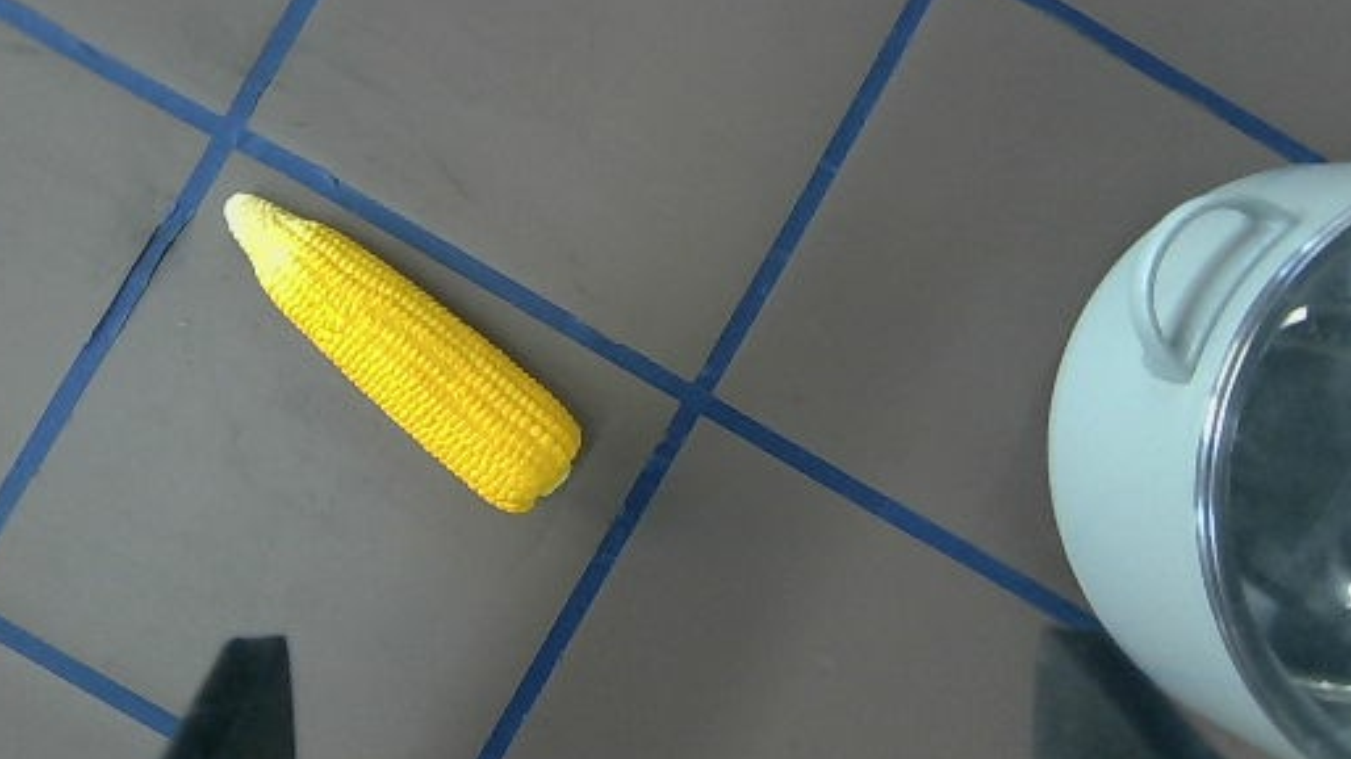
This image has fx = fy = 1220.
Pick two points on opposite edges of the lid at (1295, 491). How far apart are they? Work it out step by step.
Actual size ~ 17.0 cm
Edge pixels: (1295, 258), (1295, 744)
Apparent size = 744 - 258 = 486 px
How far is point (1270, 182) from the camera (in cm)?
49.2
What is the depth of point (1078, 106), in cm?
56.1
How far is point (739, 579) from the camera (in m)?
0.545
